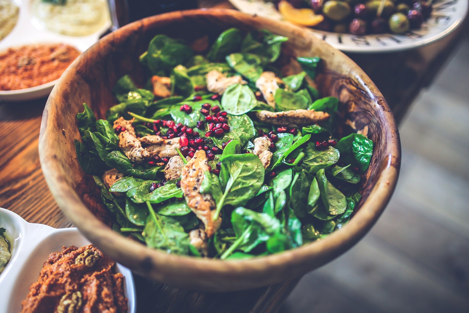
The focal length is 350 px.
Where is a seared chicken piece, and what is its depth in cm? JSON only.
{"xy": [194, 194], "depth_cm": 29.3}
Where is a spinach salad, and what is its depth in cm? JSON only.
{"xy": [222, 152], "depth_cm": 32.8}
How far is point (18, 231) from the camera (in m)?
0.306
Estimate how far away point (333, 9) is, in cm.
47.3
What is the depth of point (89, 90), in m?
0.352
